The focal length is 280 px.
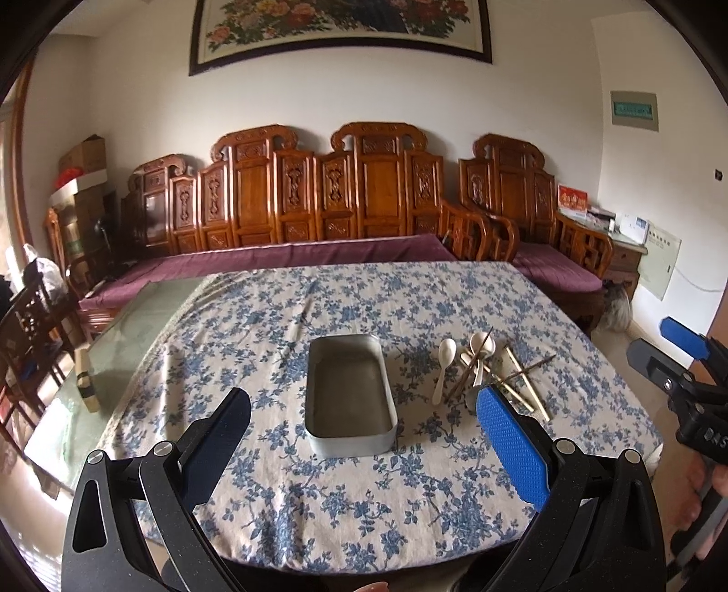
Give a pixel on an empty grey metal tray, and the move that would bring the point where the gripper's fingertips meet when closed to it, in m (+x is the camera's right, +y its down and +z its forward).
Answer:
(348, 394), offset (-0.024, 0.104, 0.316)

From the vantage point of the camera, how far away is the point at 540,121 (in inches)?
48.57

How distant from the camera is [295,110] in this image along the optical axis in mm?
1229

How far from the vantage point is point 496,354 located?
0.52 metres

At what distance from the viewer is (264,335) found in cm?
58.4

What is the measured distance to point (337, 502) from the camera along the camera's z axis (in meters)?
0.29

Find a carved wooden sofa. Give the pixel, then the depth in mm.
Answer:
(319, 214), 1428 mm

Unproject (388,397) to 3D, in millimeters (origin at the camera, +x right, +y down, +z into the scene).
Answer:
(37, 129, 400)

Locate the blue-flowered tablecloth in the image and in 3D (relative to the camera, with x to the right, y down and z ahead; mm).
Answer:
[364, 492], at (1, 232, 302)

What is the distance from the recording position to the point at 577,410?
0.37m

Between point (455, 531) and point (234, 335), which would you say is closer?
point (455, 531)

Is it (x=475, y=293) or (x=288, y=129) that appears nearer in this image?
(x=475, y=293)

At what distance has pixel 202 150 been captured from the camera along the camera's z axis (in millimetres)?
1275

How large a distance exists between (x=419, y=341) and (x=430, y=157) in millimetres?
1225

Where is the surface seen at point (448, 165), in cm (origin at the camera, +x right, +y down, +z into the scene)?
(49.1, -83.9, 141.4)

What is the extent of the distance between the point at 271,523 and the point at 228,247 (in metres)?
1.51

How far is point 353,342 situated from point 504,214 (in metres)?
1.44

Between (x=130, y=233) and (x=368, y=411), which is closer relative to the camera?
(x=368, y=411)

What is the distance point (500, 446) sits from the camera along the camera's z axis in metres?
0.09

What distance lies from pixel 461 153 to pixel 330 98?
31.90 inches
